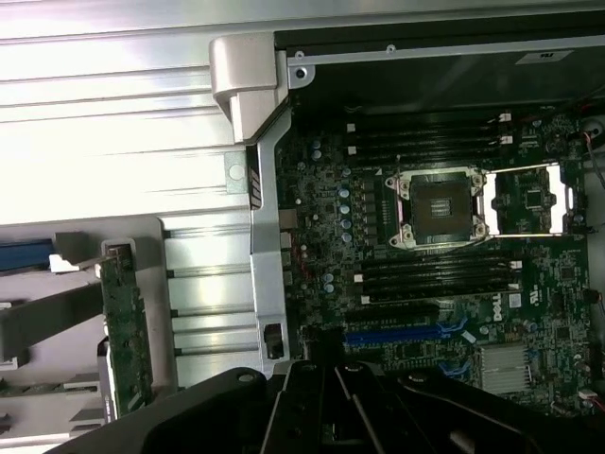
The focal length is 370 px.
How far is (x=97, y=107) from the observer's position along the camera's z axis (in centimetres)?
36.4

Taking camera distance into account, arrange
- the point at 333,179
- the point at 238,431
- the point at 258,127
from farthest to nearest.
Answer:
the point at 333,179
the point at 258,127
the point at 238,431

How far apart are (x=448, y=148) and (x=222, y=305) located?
0.873 feet

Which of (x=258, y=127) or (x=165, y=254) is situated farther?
(x=165, y=254)

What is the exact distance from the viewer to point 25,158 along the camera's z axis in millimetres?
367

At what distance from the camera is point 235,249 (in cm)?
36.9

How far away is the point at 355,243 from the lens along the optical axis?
0.352 m

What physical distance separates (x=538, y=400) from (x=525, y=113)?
0.279 meters

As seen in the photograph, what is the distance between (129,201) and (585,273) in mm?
453

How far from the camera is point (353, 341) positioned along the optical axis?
13.90 inches

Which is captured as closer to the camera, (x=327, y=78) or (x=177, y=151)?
(x=327, y=78)

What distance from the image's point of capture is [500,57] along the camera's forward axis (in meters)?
0.219

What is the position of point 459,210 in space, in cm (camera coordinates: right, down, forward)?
(15.0, -2.0, 35.1)

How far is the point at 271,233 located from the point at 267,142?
2.08 inches

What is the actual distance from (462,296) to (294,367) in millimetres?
290

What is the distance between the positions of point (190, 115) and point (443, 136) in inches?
9.63

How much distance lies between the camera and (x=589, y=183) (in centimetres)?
35.7

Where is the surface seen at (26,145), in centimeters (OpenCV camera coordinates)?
(-27.3, -8.6, 36.6)

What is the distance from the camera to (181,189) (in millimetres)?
367

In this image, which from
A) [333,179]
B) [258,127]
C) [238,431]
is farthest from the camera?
[333,179]

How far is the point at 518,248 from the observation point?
1.167 feet

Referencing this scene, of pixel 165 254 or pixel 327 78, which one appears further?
pixel 165 254

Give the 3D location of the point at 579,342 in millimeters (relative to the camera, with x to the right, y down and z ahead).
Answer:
(272, 109, 360)
